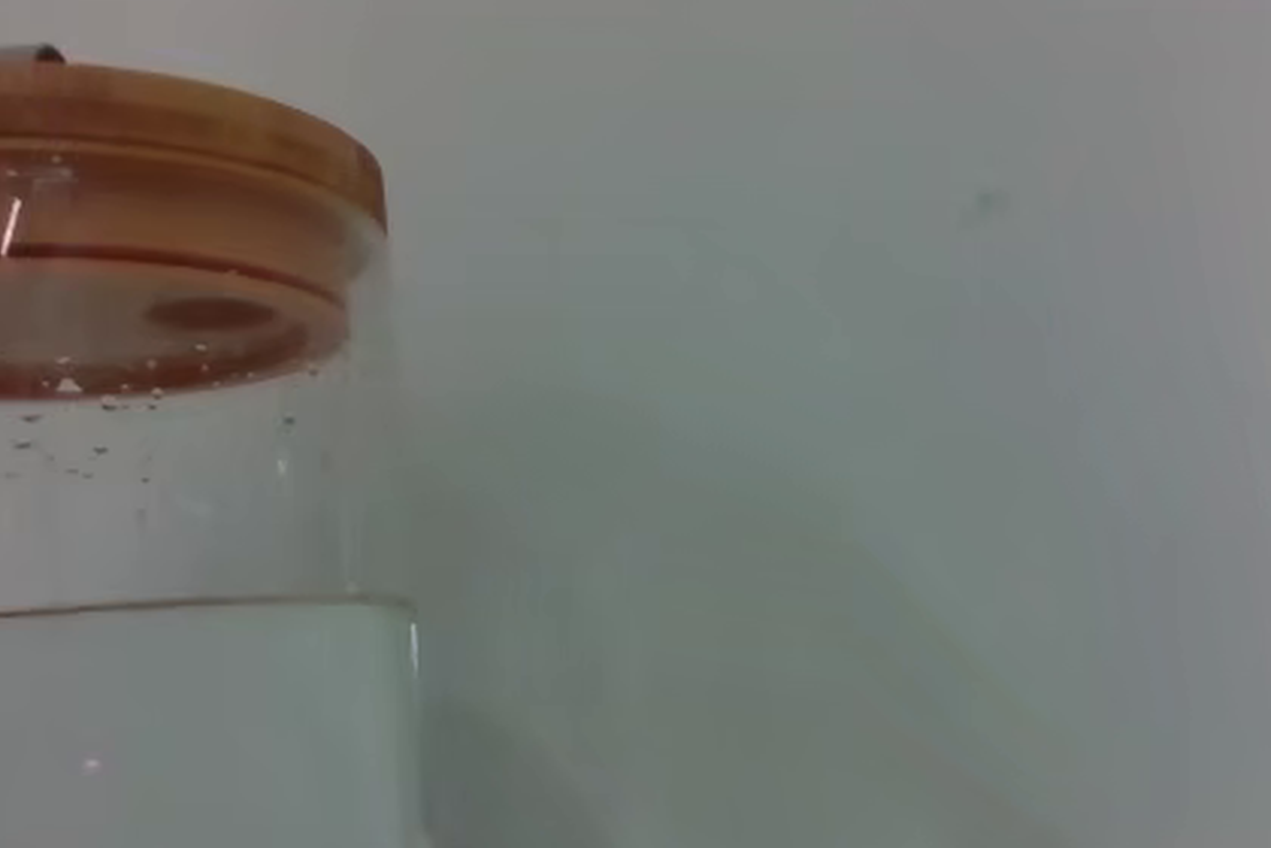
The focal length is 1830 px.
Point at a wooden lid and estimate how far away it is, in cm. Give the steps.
Pixel: (16, 231)
Endpoints: (37, 65), (37, 398)
Size in pixels = 398 - 65 = 333 px
Physical size ~ 5.9 cm
Distance = focal length * physical size / size in pixels = 1830 * 5.9 / 333 = 32.4 cm
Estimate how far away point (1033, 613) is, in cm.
42.6
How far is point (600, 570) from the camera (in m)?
0.48
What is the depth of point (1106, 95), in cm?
41.5
